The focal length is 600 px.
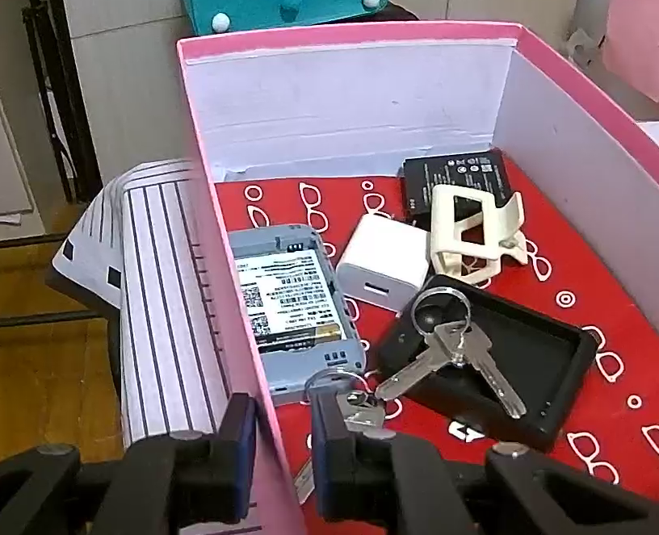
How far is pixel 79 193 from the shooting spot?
1.32 m

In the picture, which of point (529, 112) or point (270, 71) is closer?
point (270, 71)

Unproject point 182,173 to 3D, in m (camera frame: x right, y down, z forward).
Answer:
(-0.096, -0.063, 0.386)

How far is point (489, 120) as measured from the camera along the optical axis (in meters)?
0.38

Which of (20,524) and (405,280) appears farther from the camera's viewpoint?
(405,280)

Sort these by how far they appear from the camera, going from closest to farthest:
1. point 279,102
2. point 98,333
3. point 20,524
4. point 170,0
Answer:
point 20,524, point 279,102, point 170,0, point 98,333

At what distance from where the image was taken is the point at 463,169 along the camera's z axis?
1.187 ft

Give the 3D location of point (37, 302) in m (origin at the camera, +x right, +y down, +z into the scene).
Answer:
(-0.604, 0.072, 1.148)

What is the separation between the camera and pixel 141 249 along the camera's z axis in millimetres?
341

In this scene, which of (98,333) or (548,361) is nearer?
(548,361)

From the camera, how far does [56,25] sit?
2.884 feet

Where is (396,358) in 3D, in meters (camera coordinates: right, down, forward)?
(0.030, 0.040, 0.262)

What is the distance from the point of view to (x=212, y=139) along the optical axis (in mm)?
336

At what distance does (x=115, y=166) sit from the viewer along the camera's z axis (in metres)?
1.09

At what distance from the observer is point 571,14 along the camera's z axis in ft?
3.98

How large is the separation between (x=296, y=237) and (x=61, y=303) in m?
1.00

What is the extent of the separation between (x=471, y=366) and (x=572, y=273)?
9.4 cm

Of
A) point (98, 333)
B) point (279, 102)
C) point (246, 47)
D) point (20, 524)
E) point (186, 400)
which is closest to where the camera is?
point (20, 524)

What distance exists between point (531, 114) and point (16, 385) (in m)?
1.02

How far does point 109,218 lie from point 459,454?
0.30 m

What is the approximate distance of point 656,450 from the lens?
0.23 m

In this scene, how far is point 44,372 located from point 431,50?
97.2cm
